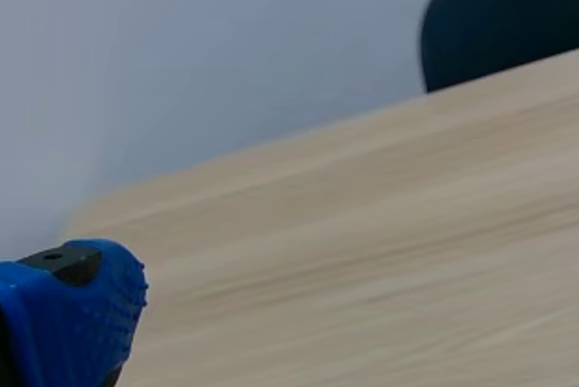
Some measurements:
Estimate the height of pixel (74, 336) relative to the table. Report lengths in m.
~0.262 m
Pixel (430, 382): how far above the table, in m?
~0.000 m
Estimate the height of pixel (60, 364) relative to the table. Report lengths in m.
~0.261 m
